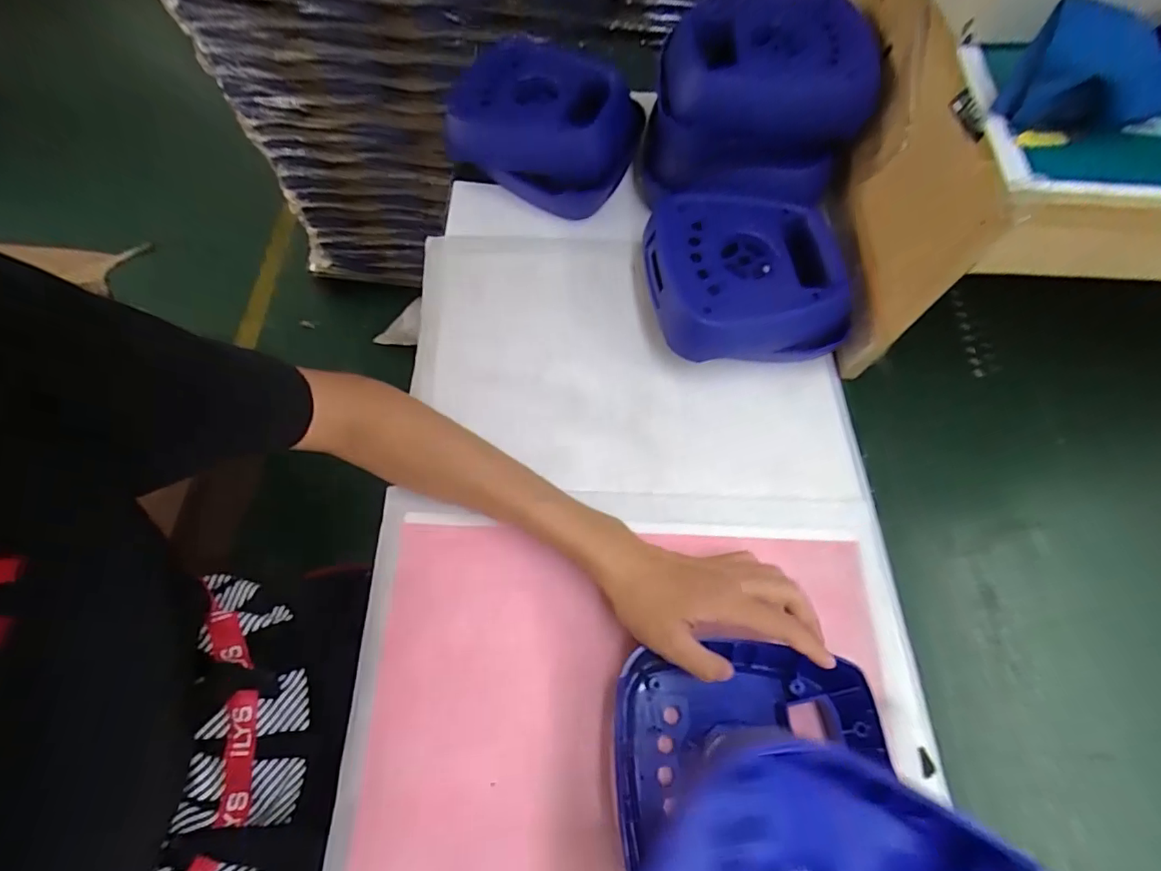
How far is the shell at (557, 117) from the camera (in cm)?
55.0
